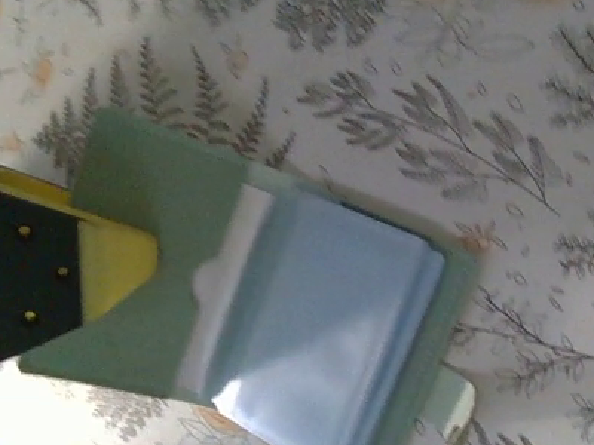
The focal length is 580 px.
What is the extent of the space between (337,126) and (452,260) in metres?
0.070

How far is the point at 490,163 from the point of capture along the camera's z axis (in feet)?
0.653

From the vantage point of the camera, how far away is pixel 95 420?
28.7cm

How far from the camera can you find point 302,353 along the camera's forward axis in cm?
22.0

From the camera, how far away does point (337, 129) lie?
9.09 inches

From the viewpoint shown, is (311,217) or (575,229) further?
(311,217)

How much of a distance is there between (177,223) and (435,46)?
0.119 metres

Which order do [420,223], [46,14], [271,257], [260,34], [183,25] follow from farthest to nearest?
[46,14] > [183,25] > [260,34] > [271,257] > [420,223]

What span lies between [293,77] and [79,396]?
0.618 ft

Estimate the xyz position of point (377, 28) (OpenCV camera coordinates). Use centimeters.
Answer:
(3.1, -7.4, 22.5)

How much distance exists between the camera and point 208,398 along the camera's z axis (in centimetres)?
24.3

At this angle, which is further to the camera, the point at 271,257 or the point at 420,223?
the point at 271,257

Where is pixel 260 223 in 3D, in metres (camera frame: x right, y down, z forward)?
(-0.014, 0.001, 0.233)

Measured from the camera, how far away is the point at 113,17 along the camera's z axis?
0.297 meters

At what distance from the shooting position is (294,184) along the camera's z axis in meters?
0.236

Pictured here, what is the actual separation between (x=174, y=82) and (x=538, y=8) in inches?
6.27

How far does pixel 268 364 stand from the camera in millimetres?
228

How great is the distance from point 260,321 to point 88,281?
0.067 m

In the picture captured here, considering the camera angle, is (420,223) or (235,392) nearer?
(420,223)

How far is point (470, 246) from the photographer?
200 millimetres

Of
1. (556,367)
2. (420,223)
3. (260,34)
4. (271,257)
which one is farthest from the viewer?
(260,34)

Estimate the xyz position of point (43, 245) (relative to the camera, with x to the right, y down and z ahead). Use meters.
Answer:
(-0.079, 0.008, 0.188)

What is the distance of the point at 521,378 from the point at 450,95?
0.338 ft
